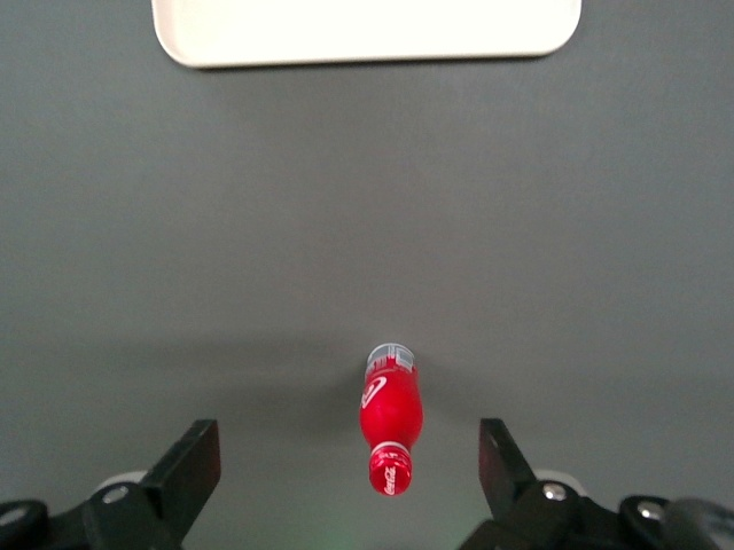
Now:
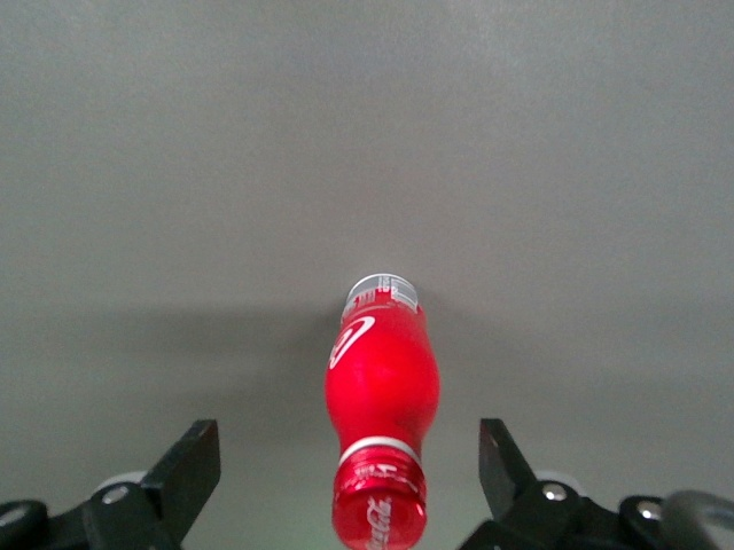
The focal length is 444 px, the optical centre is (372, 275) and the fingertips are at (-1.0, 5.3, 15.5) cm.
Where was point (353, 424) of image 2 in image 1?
[376, 436]
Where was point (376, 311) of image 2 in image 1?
[387, 373]
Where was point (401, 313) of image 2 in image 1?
[402, 373]
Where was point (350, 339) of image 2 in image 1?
[373, 391]
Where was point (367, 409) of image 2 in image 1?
[383, 429]
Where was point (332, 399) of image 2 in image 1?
[364, 424]
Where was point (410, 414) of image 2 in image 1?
[404, 433]
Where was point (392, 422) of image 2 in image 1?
[396, 435]
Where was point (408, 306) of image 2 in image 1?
[406, 368]
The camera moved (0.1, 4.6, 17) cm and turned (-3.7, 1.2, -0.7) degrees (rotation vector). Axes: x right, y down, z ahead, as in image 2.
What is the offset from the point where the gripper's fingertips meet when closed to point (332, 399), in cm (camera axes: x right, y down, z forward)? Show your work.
Same point in image 1: (364, 424)
Lens distortion: small
Corrected for the turn = (364, 424) rotated by (3.7, -1.2, 0.7) degrees = (353, 393)
Disparity in x = 353 - 332 = 21 px
Pixels from centre = 353 - 372 = -19 px
Depth = (focal length * move right - pixels from centre * move ahead) / disparity = (444 * 0.1 - (-19) * 17) / 21 = (44.4 - (-323)) / 21 = 367.4 / 21 = 17.5 cm
Right of the camera = (x - centre x) * depth / focal length = (332 - 372) * 17.5 / 444 = -1.6 cm
Down from the camera = (y - centre y) * depth / focal length = (399 - 275) * 17.5 / 444 = 4.9 cm
Offset = (right, down, depth) - fingertips = (-1.6, 4.9, 17.5) - (-1.0, 5.3, 15.5) = (-0.6, -0.4, 2.0) cm
Would closing now pinch that exact spot? no
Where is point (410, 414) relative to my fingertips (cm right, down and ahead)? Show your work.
Same point in image 1: (404, 433)
Lens distortion: small, but there's too little parallax to triangulate reliably
Estimated depth ~ 16.6 cm
Right of the camera = (x - centre x) * depth / focal length = (410 - 372) * 16.6 / 444 = 1.4 cm
Down from the camera = (y - centre y) * depth / focal length = (414 - 275) * 16.6 / 444 = 5.2 cm
Offset = (right, down, depth) - fingertips = (1.4, 5.2, 16.6) - (-1.0, 5.3, 15.5) = (2.4, -0.1, 1.1) cm
Would closing now pinch that exact spot? maybe
